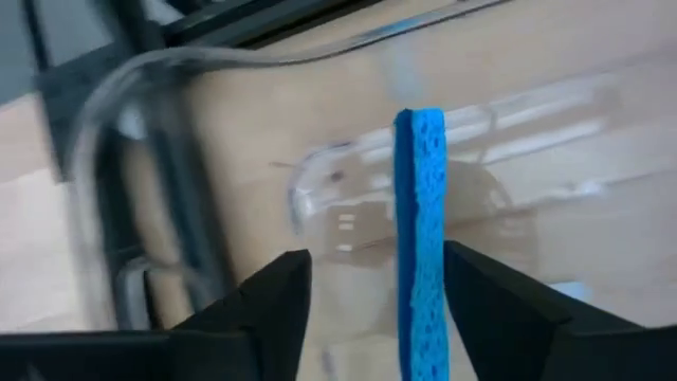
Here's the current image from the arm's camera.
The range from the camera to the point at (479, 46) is 14.8 centimetres.
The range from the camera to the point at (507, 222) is 14.7 centimetres.
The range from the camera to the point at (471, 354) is 8.7 centimetres.
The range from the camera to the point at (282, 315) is 7.4 centimetres.
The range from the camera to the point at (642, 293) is 13.8 centimetres.
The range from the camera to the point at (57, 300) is 18.2 centimetres.
